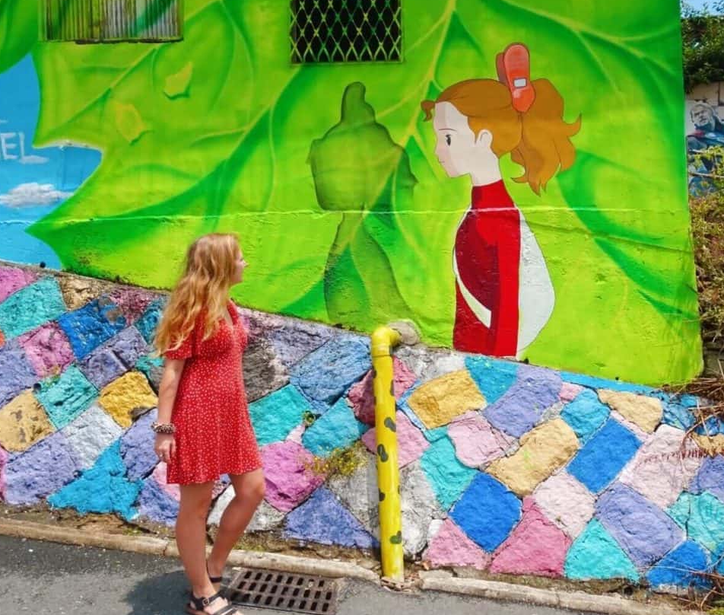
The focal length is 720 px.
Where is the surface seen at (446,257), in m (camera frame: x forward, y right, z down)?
(4.45, 0.52, -0.31)

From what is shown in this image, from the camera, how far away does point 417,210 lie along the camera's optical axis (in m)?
4.48

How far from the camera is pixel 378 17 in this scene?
4545 mm

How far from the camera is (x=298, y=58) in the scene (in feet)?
14.9

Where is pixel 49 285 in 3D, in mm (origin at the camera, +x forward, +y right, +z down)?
(4444, -1932, -139)

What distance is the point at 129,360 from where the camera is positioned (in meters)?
4.31

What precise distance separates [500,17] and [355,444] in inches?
109

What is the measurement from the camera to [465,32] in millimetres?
4488

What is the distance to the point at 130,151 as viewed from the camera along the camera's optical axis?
4609 mm

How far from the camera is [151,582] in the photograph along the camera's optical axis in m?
3.57

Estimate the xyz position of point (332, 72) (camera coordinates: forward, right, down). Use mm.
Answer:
(4543, -185, -1484)

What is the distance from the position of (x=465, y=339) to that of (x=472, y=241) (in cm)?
60

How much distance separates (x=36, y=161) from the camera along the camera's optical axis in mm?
4659

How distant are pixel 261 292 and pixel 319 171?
845mm

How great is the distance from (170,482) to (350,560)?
1347 millimetres

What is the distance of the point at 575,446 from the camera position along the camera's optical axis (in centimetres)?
403

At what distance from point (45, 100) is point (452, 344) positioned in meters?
3.04

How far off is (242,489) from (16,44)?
339 cm
